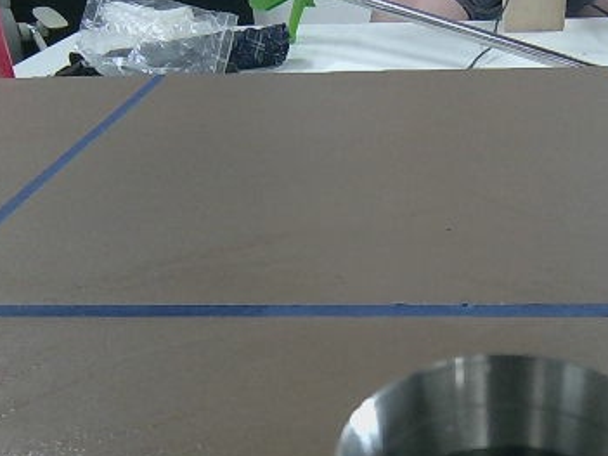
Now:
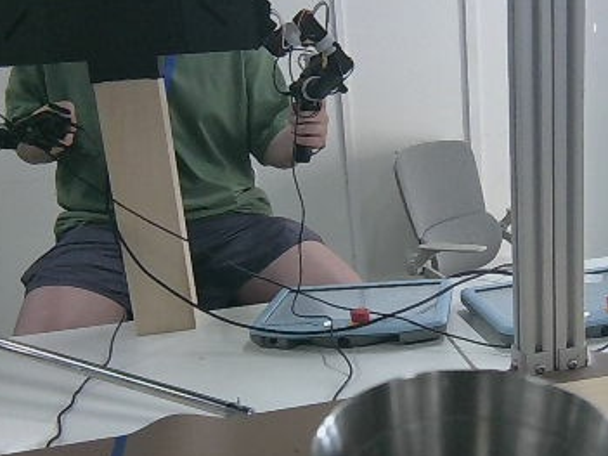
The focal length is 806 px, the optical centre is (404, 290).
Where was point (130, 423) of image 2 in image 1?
hidden
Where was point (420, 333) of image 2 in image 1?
out of view
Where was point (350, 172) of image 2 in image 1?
out of view
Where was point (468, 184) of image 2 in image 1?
out of view
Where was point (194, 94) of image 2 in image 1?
out of view
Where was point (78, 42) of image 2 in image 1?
out of view
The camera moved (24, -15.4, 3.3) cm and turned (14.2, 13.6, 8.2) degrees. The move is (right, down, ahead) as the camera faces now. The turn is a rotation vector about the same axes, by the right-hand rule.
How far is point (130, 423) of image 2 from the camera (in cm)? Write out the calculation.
Match in image 1: hidden, so can't triangulate
Depth: about 97.1 cm
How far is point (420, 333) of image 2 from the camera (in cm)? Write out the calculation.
Match in image 1: out of view, so can't triangulate
Depth: about 115.8 cm
